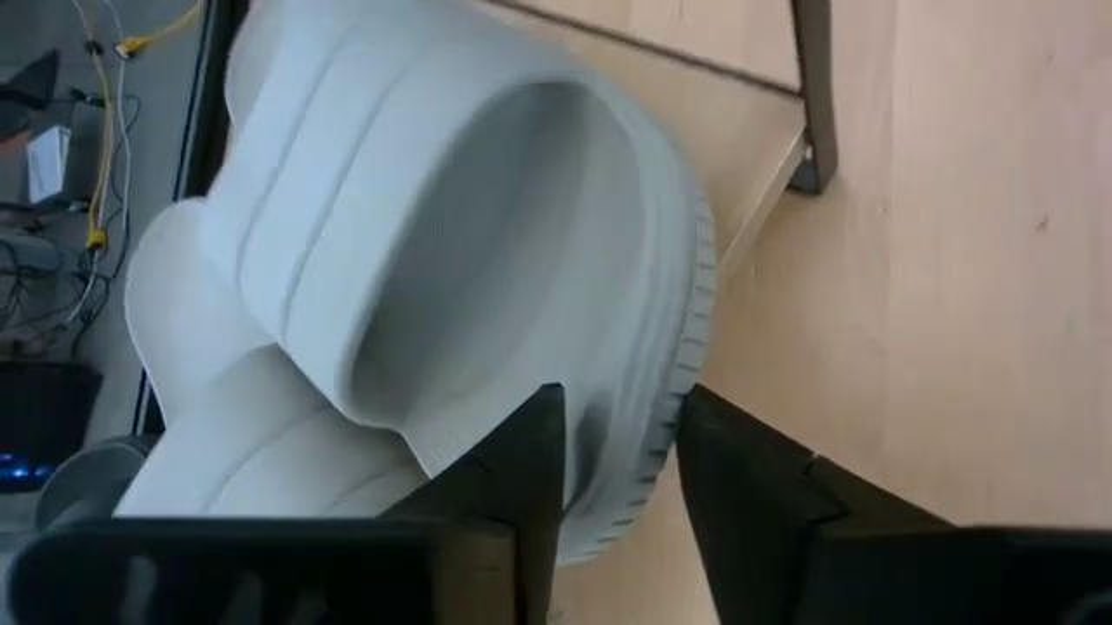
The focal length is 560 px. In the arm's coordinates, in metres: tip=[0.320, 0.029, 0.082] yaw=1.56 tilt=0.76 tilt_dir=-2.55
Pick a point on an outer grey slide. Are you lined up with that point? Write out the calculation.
Outer grey slide: pixel (456, 261)
Where the gripper would land if lowered vertically: (612, 417)
Gap right in the image ≈ -0.040 m
Gap up in the image ≈ 0.040 m
Image right, in the arm's axes = (cos(yaw), sin(yaw)) = (cos(1.56), sin(1.56)) = (0.011, 1.000)
Image up, in the arm's axes = (-sin(yaw), cos(yaw)) = (-1.000, 0.011)
Move = gap right × image right + gap up × image up = -0.040 × (0.011, 1.000) + 0.040 × (-1.000, 0.011) = (-0.040, -0.040) m
Goal = tip + move = (0.320, 0.029) + (-0.040, -0.040) = (0.280, -0.011) m
Length of the move = √((-0.040)² + (-0.040)²) = 0.057 m
Lined up (within 0.02 m)? 0.057 ≥ 0.02, so no
